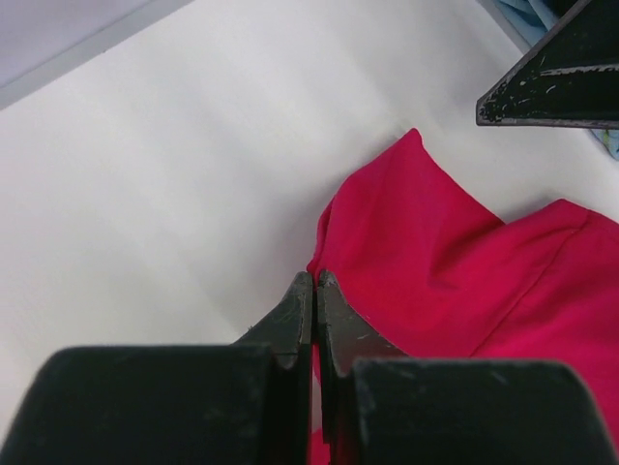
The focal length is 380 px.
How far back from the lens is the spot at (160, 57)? 22.0 cm
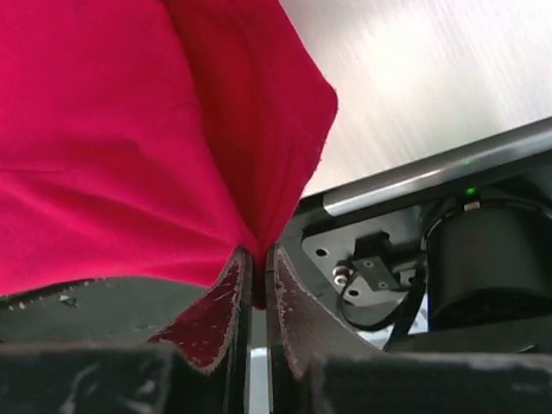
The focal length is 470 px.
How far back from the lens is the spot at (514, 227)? 20.2 cm
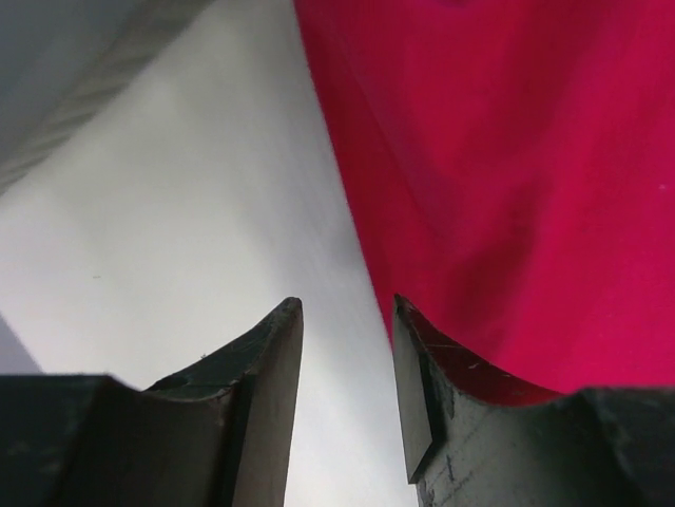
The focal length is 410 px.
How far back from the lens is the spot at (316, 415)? 20.1 cm
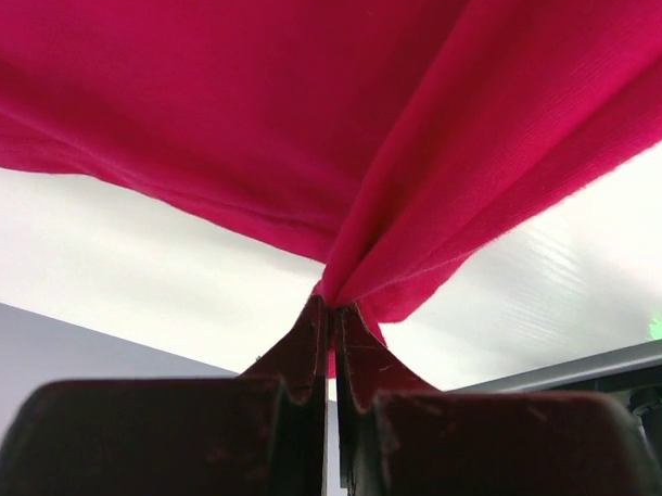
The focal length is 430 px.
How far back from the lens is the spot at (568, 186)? 11.0 cm
